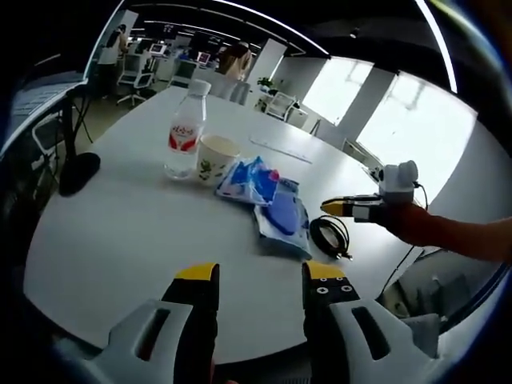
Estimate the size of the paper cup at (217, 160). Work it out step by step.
Real size ≈ 9.2 cm
Edges: (213, 185), (221, 136)
Size in the image = √((221 - 213)² + (185 - 136)²) = 50 px
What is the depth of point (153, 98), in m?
0.53
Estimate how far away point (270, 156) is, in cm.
53.7
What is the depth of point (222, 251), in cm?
21.8
